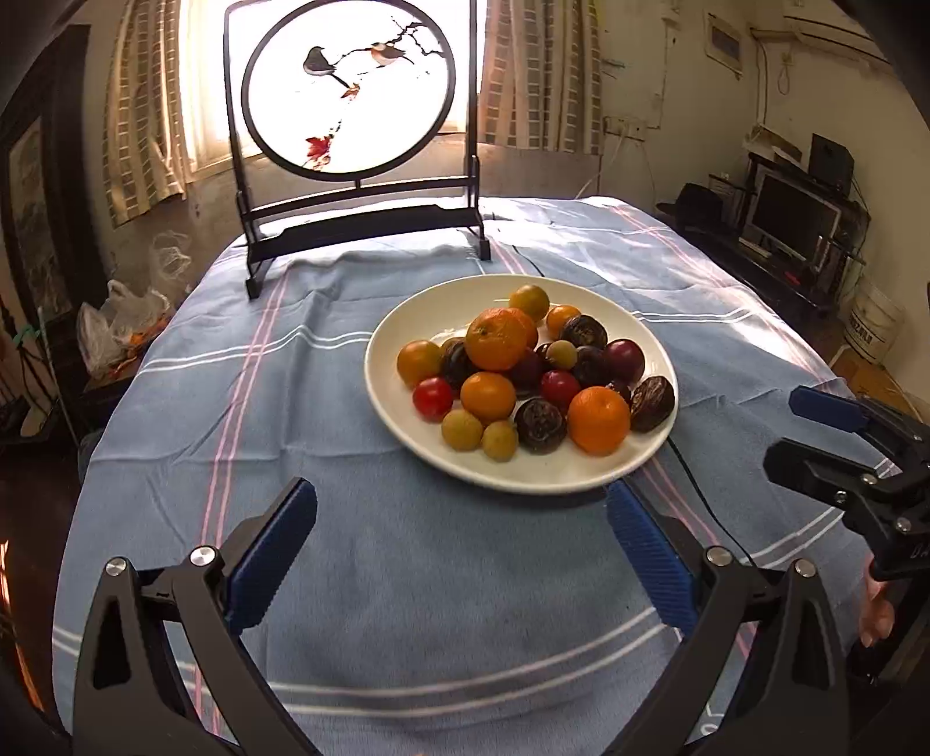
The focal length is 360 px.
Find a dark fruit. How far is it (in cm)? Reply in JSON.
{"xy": [540, 423], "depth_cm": 23.5}
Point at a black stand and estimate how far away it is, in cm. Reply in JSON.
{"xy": [366, 224], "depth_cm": 48.7}
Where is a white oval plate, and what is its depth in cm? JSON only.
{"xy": [437, 313], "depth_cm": 34.6}
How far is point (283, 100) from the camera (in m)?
0.319
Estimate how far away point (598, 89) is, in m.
0.787
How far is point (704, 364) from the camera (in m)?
0.320
